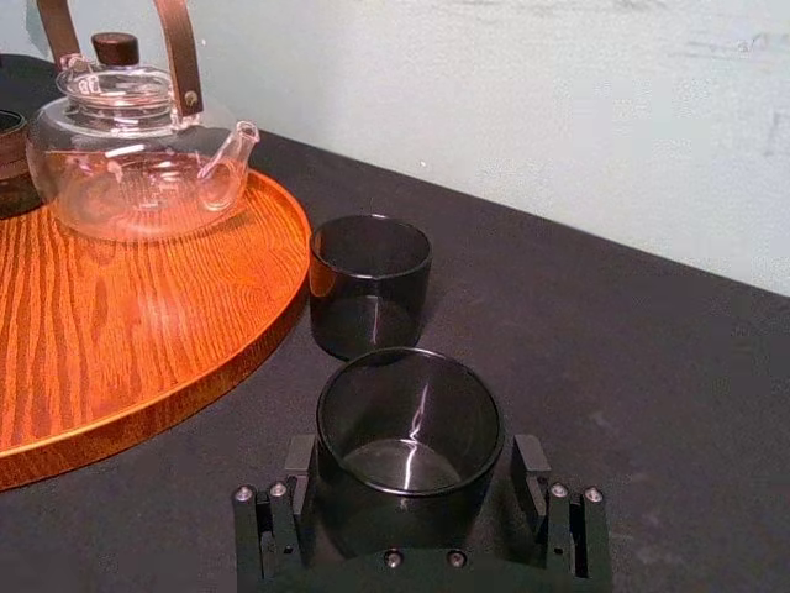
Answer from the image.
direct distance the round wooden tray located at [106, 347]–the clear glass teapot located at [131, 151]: 13cm
